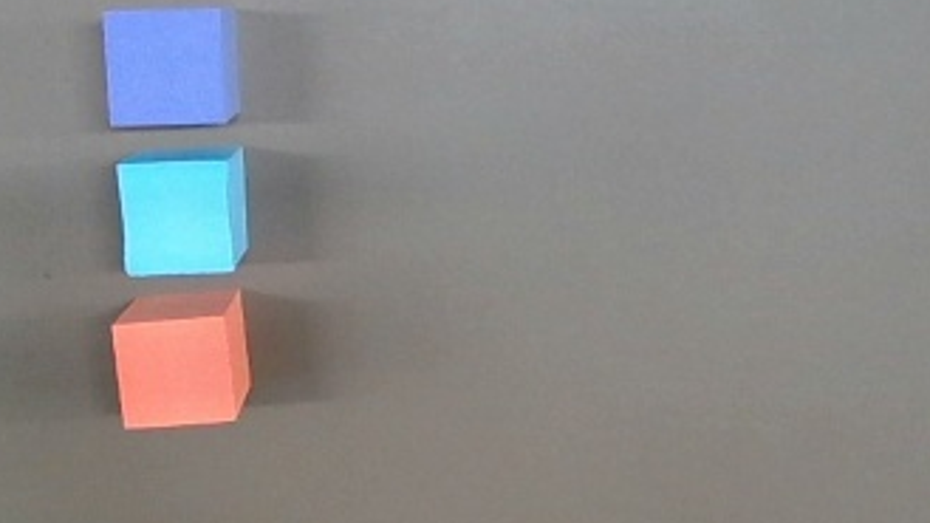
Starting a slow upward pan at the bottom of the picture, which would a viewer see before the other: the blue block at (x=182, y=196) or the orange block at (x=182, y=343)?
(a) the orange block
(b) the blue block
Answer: (a) the orange block
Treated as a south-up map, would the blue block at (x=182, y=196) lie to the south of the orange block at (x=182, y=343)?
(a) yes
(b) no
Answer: (a) yes
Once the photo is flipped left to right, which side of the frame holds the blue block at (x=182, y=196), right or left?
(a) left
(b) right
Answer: (b) right
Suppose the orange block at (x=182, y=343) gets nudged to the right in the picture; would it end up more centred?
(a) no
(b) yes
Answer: (b) yes
